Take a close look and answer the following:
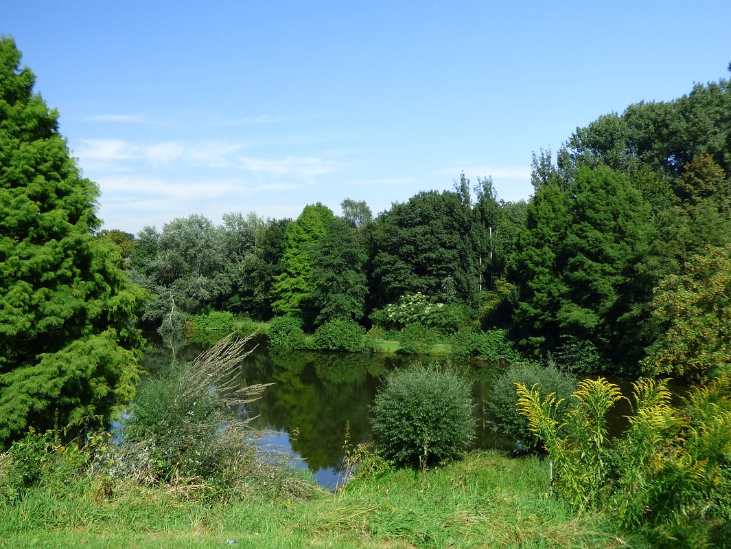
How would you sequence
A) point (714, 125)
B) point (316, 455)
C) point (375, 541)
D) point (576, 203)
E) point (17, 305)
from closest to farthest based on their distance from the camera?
point (375, 541) < point (17, 305) < point (316, 455) < point (576, 203) < point (714, 125)

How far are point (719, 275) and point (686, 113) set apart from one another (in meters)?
33.6

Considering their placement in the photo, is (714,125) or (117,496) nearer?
(117,496)

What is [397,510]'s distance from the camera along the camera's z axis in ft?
19.2

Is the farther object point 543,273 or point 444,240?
point 444,240

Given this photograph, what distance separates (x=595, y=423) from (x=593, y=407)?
0.65ft

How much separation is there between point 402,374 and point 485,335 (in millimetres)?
20292

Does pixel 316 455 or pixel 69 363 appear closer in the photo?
pixel 69 363

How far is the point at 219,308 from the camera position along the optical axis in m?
51.3

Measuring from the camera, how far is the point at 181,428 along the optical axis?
855 centimetres

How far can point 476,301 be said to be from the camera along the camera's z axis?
1606 inches

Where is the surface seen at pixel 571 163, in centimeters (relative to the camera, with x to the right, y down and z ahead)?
(1591, -853, 4457)

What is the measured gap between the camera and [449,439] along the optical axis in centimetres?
1553

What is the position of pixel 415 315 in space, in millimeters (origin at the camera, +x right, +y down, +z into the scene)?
(3534, 2898, 40813)

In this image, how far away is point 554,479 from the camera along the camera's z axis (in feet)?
22.0

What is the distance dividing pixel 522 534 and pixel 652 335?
78.1 ft

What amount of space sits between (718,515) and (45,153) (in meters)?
14.9

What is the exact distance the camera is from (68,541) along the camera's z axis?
532 centimetres

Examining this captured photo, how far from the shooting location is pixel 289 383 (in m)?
30.9

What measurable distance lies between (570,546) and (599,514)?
79 centimetres

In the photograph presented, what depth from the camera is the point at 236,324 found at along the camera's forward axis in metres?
46.9

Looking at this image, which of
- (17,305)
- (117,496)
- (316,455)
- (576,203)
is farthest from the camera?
(576,203)

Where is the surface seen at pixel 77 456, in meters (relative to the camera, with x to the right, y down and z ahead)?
(-3.53, 2.24, 7.21)
